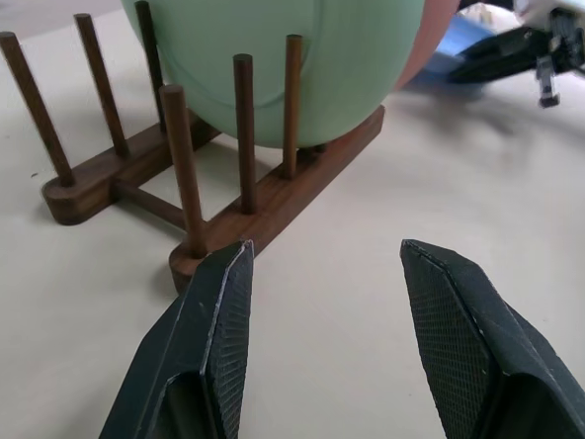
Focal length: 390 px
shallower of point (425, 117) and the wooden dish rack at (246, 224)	wooden dish rack at (246, 224)
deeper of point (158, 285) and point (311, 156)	point (311, 156)
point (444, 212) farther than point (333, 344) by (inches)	2.8
